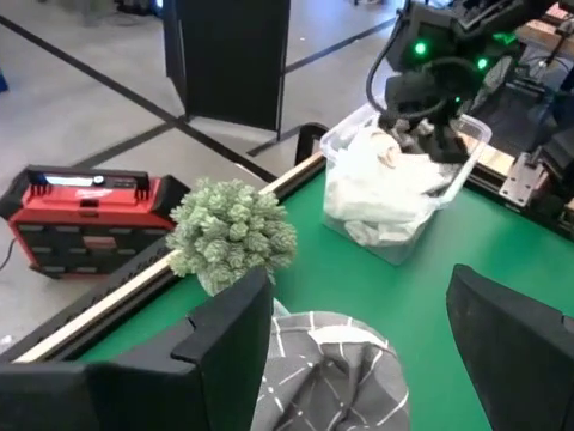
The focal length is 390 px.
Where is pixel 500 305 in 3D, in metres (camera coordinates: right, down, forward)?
(0.043, 0.018, 0.074)

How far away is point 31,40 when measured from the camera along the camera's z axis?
2.76 m

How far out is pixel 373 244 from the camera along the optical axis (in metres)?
0.56

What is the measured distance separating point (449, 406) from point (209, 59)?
1891mm

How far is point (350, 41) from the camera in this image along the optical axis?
3312mm

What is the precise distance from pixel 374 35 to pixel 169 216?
2958 mm

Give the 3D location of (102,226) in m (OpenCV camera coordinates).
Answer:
(-0.568, 0.036, 1.253)

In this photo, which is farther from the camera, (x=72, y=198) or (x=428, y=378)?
(x=72, y=198)

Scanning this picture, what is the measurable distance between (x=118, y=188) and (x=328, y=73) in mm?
1993

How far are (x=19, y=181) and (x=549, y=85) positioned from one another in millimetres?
2823

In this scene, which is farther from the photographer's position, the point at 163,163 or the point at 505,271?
the point at 163,163

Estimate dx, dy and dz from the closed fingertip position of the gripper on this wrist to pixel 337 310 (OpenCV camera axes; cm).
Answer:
(4.7, 10.5, 39.5)

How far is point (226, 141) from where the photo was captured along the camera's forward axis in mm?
2124

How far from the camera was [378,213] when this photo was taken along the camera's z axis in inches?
19.87

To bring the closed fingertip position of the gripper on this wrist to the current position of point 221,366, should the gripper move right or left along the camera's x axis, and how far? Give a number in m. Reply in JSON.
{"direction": "left", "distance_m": 0.032}

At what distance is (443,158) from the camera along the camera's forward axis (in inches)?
19.90

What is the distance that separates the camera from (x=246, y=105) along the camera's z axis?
6.798 feet

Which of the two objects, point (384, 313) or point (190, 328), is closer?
point (190, 328)

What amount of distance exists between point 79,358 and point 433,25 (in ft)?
1.77

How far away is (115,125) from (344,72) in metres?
1.62

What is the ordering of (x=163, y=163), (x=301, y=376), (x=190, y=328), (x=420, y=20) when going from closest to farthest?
1. (x=190, y=328)
2. (x=301, y=376)
3. (x=420, y=20)
4. (x=163, y=163)

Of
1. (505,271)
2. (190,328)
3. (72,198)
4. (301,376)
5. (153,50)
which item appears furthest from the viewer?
(153,50)

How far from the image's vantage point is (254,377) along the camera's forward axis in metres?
0.09

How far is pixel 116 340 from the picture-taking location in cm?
44.9

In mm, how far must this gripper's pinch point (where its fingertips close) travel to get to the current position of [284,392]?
170

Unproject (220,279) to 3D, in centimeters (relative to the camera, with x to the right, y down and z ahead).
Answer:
(-6.9, 6.7, 41.5)

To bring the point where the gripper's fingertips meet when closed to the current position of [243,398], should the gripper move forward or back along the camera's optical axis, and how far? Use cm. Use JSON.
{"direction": "back", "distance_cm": 2.7}
